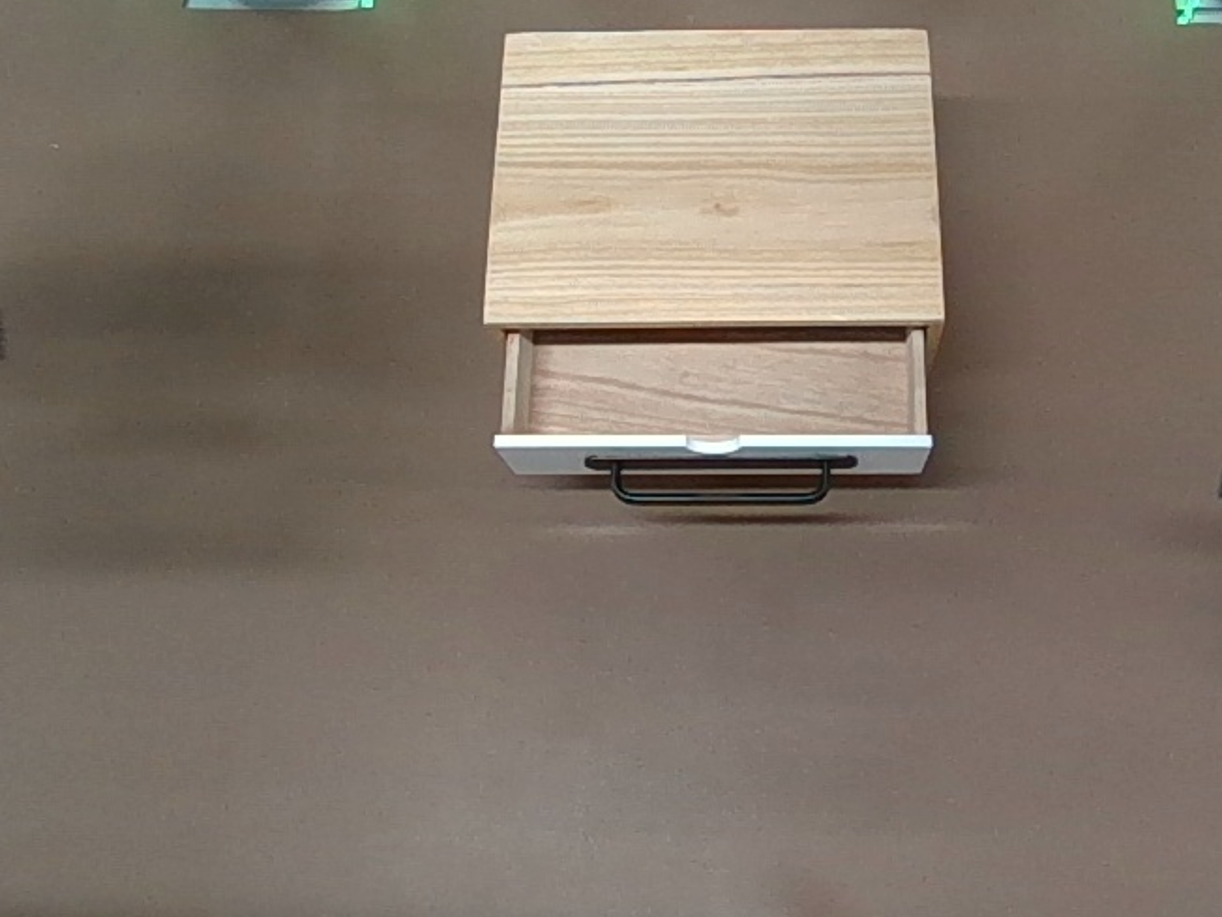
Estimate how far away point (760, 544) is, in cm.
108.5
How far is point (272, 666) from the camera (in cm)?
104.6
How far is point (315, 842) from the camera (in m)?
0.999
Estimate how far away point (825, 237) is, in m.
0.939
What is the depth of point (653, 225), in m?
0.943
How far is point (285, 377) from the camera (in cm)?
113.6
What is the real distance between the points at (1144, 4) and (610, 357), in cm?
69.4
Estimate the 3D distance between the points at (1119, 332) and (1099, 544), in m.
0.206
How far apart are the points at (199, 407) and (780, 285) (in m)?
0.576
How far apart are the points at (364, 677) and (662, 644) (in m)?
0.256
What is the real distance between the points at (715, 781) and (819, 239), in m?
0.453
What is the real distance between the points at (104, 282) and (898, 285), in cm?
77.4
